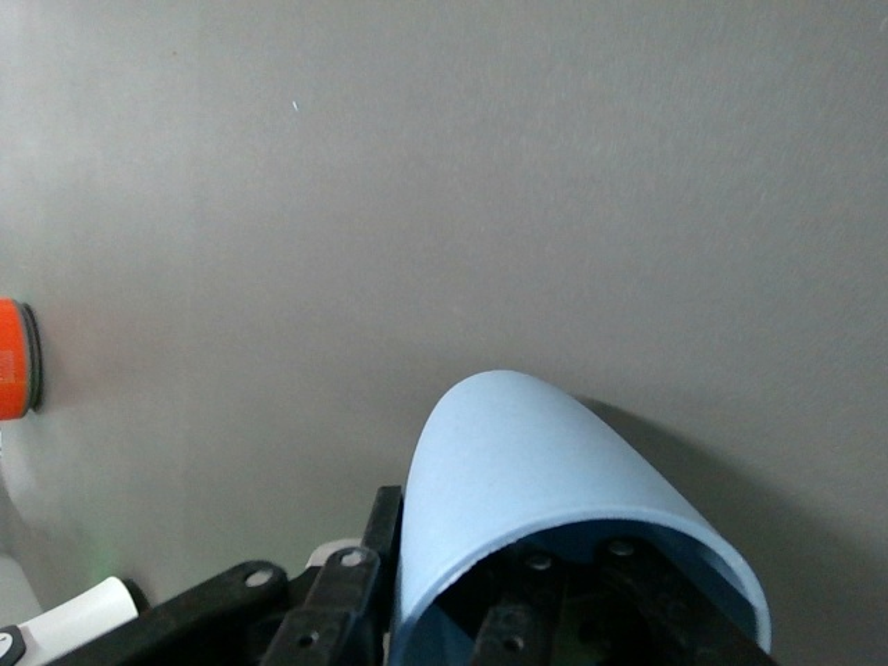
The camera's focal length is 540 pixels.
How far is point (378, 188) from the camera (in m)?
0.29
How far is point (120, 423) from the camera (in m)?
0.56
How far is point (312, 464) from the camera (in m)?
0.34
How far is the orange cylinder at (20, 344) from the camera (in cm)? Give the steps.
Physical size ≈ 16.3 cm
Opposite edges: (20, 304), (20, 416)
Size in the image = 416 - 304 = 112 px
Distance = focal length × physical size / size in the image = 540 × 16.3 / 112 = 78.6 cm
